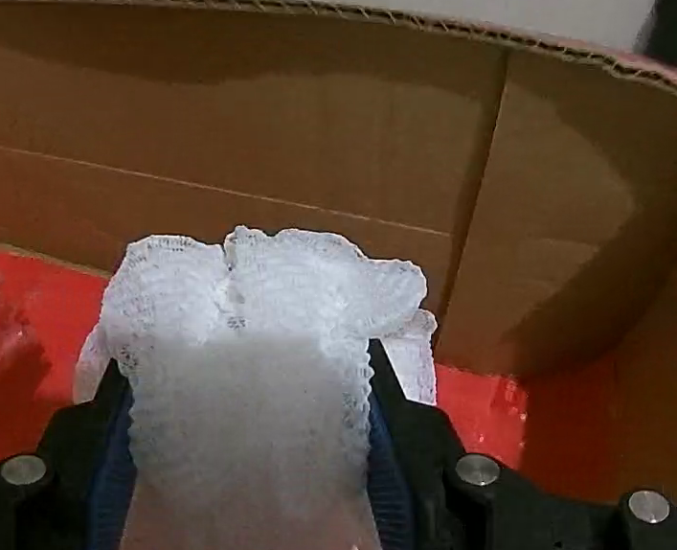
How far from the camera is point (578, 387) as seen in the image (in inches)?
8.33

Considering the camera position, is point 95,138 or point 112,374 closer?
point 112,374

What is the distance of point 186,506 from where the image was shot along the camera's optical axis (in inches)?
3.93

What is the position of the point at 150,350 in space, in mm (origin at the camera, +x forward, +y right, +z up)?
(103, -33, -14)

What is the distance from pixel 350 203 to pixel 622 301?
0.097 meters

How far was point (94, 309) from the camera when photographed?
0.778 feet

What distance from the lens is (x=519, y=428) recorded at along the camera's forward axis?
0.216 meters

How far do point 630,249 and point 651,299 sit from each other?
2.5 cm

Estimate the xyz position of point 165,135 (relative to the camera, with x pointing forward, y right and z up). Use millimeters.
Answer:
(174, -53, 43)

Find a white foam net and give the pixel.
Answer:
[251, 420]

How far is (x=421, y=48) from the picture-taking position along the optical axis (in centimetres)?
13.2

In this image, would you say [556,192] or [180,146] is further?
[180,146]

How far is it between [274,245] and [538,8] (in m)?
1.129

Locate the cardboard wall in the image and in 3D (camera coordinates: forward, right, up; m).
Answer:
(203, 132), at (0.170, -0.040, 0.042)

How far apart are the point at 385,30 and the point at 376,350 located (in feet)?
0.242

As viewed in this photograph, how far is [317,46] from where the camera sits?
5.45 inches

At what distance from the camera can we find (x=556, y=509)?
79 mm

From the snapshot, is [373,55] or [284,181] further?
[284,181]

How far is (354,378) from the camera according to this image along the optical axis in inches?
4.08
